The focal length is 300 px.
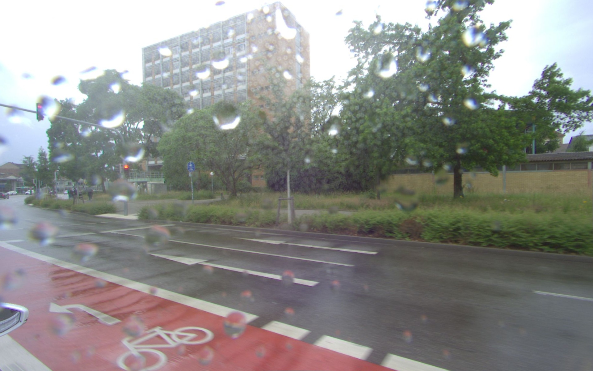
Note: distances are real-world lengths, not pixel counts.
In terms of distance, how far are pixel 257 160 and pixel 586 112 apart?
1929cm

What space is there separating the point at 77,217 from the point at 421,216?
19162 mm

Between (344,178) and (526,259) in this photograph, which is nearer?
(526,259)

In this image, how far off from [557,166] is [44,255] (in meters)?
30.5

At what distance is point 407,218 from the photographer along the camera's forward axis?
900cm

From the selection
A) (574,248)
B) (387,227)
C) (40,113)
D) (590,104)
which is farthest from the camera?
(40,113)

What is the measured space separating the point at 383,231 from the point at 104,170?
48.8 meters

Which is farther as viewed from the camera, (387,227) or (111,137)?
(111,137)

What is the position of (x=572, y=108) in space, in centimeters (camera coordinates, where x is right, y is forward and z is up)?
(1250, 1377, 362)

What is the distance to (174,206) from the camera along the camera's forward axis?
15610 millimetres

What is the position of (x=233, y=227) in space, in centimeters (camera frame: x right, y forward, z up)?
(-254, 1224, -141)

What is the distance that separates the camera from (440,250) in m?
8.04

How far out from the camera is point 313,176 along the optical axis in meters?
29.2

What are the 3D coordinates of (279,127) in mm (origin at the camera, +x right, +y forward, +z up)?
(-692, 11864, 2387)

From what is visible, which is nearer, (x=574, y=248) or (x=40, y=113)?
(x=574, y=248)

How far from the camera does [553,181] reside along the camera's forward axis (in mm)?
23165

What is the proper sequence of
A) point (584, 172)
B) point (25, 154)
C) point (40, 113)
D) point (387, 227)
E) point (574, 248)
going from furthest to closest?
point (25, 154) > point (584, 172) > point (40, 113) > point (387, 227) > point (574, 248)

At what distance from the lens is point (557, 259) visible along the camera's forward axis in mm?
6789

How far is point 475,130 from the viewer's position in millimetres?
15535

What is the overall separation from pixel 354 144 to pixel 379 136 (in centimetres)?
280

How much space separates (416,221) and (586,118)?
12281 millimetres

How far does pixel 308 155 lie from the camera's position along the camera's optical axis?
26.4 m

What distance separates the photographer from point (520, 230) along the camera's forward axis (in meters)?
7.49
